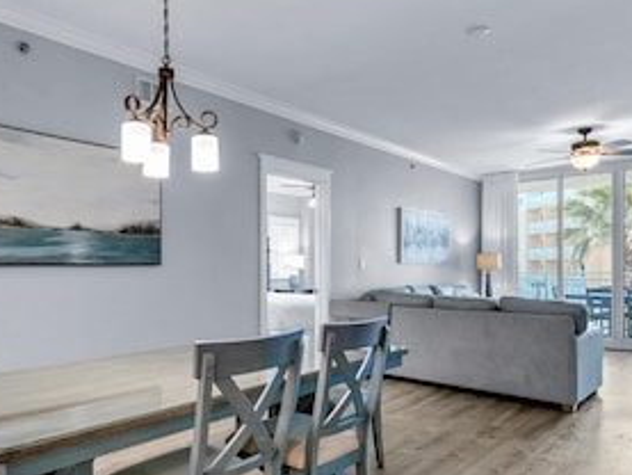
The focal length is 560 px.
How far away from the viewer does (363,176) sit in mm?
5841

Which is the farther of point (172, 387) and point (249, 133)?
point (249, 133)

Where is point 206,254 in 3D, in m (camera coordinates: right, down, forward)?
(-0.79, 0.14, 3.96)

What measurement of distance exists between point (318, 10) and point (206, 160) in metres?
1.26

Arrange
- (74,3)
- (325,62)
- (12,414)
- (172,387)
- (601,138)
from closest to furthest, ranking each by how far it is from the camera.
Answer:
(12,414) < (172,387) < (74,3) < (325,62) < (601,138)

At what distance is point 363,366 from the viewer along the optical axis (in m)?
2.22

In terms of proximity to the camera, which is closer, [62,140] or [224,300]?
[62,140]

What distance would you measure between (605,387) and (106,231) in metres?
4.40

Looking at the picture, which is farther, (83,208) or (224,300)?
(224,300)

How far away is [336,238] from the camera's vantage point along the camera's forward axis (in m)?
5.40

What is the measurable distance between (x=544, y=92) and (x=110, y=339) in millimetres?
3596

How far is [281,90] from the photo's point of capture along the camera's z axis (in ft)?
14.2

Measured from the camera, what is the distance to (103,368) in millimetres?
2140

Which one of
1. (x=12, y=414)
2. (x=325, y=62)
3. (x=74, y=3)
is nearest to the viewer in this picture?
(x=12, y=414)

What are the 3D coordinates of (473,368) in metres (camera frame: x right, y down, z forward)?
(1.27, 1.09, 4.56)

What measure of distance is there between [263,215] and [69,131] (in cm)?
165

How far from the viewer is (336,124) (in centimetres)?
530

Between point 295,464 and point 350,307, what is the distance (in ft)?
10.4

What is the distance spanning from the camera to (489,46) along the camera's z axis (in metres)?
3.51

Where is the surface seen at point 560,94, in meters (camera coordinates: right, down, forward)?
(1.86, -1.07, 4.47)

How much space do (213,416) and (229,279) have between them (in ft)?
8.12

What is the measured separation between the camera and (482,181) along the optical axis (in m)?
8.19

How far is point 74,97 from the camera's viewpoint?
3213 mm
